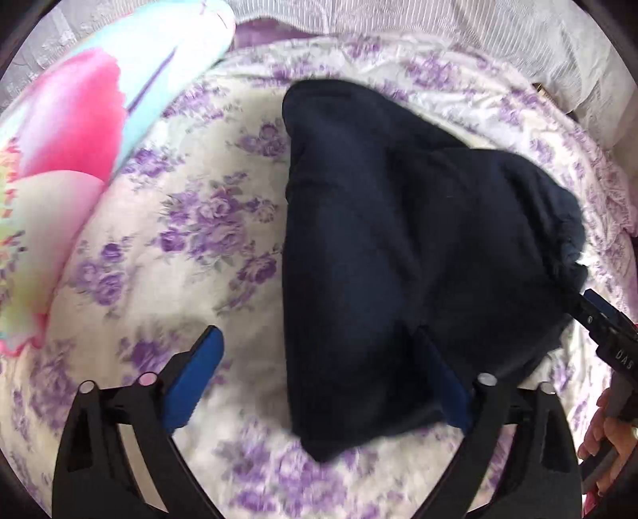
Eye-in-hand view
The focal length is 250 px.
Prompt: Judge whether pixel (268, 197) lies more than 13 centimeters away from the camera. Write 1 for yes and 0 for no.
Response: 1

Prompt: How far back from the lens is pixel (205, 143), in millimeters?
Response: 170 millimeters

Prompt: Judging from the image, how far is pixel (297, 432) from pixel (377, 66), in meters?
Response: 0.333 meters

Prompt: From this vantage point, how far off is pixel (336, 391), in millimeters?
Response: 89 millimeters

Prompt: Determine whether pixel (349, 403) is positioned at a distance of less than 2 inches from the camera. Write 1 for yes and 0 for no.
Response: 0

